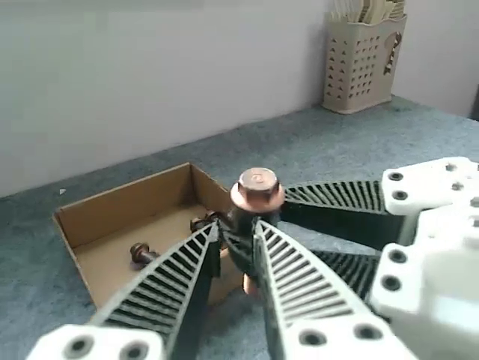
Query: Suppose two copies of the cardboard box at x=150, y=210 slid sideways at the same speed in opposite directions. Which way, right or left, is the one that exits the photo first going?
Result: left
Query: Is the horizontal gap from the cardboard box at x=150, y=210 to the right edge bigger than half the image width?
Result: yes
